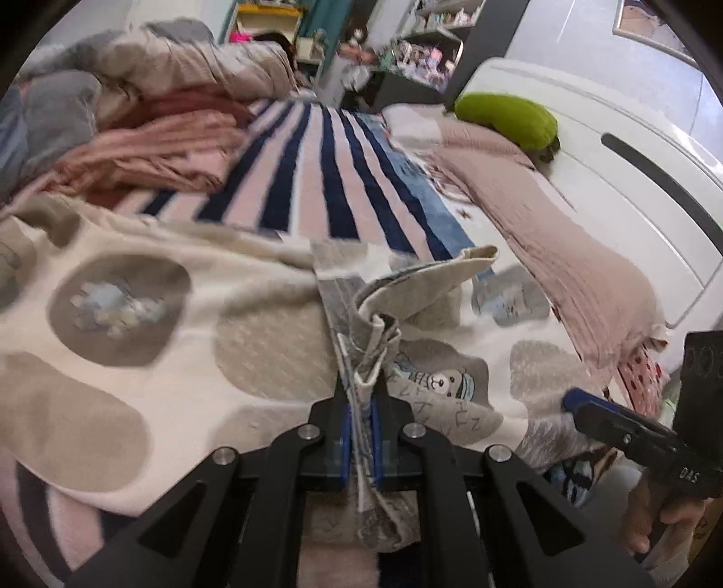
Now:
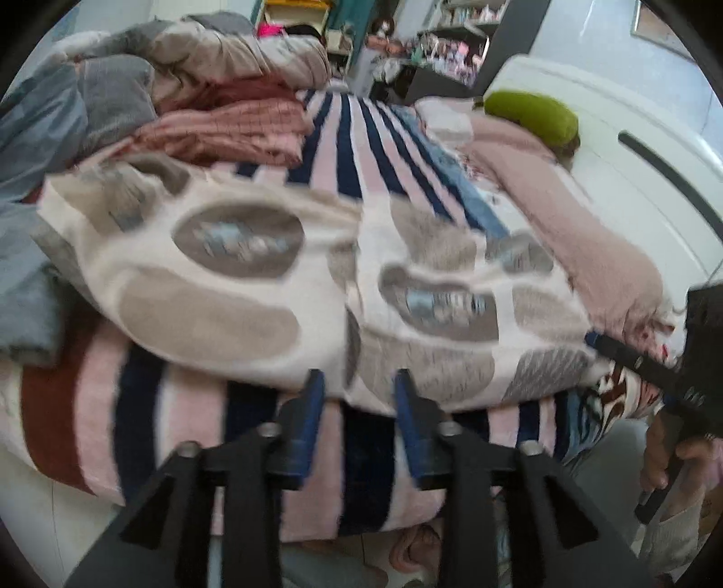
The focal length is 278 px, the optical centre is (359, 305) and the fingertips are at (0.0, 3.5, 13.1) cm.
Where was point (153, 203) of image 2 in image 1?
[34, 263]
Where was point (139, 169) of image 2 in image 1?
[23, 220]
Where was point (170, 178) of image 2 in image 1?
[54, 228]
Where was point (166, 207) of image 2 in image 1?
[50, 266]
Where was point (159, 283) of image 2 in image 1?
[21, 374]
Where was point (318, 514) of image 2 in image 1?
out of view
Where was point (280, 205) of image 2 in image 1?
[167, 252]
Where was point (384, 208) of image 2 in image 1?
[302, 245]
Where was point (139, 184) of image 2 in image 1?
[14, 242]
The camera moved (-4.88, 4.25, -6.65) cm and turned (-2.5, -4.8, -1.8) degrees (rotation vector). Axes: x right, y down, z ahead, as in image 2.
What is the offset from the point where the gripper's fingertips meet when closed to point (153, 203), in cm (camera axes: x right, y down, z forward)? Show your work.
In image 1: (34, 263)
Lens distortion: too large to triangulate
Depth ≈ 16.4 cm
Right of the camera ≈ -16.3 cm
Down from the camera ≈ -8.1 cm
Offset = (right, down, depth) - fingertips = (-16.3, -8.1, 16.4) - (0.0, 3.5, 13.1) = (-16.3, -11.6, 3.3) cm
Between the fingers? no
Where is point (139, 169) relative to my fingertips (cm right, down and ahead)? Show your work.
In image 1: (23, 220)
Lens distortion: too large to triangulate
Depth ≈ 16.2 cm
Right of the camera ≈ -19.1 cm
Down from the camera ≈ -11.7 cm
Offset = (right, down, depth) - fingertips = (-19.1, -11.7, 16.2) - (0.0, 3.5, 13.1) = (-19.1, -15.2, 3.1) cm
Between the fingers? no
